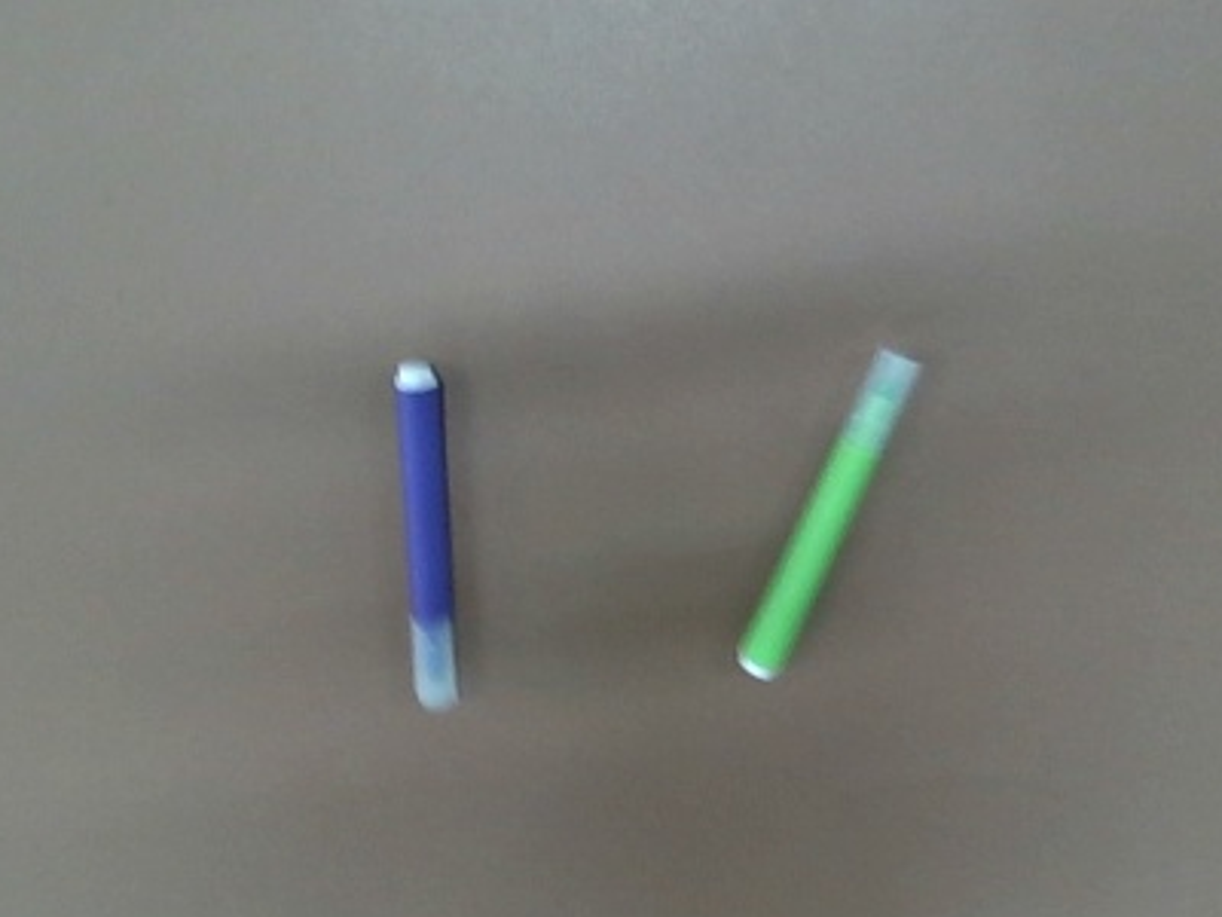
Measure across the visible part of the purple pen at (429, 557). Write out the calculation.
Physical size: about 13.9 cm
Edges: (416, 361), (439, 709)
Size in pixels = sqrt((439 - 416)^2 + (709 - 361)^2) = 349 px
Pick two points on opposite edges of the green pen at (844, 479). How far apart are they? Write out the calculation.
Physical size: about 13.0 cm
Edges: (754, 673), (903, 354)
Size in pixels = sqrt((903 - 754)^2 + (673 - 354)^2) = 352 px
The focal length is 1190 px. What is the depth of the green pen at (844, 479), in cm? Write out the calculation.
Depth = focal length * physical size / size in pixels = 1190 * 13.0 / 352 = 43.9 cm
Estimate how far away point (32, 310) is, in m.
0.416
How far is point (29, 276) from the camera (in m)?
0.412
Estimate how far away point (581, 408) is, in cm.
42.7
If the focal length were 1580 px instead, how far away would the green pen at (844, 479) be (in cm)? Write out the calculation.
Depth = focal length * physical size / size in pixels = 1580 * 13.0 / 352 = 58.4 cm
